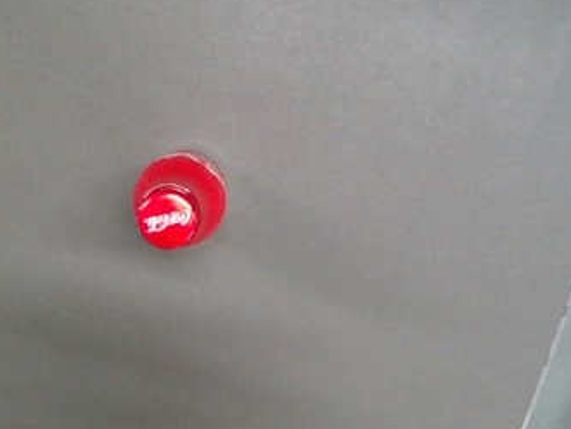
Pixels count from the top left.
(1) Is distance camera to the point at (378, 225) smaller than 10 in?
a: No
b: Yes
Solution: a
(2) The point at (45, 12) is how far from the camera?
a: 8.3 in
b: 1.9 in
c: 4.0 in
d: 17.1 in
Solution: d
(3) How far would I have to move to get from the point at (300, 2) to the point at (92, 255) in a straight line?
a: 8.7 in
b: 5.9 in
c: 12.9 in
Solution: a
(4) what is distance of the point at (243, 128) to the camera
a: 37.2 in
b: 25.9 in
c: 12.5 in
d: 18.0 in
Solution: d
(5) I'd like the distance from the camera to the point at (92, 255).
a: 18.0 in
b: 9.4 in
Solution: a
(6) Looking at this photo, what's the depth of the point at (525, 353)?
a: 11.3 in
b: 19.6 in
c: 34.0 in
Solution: b
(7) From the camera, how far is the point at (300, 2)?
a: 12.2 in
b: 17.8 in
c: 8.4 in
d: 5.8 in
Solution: b
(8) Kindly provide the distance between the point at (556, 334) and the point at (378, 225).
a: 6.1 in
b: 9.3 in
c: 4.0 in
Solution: a
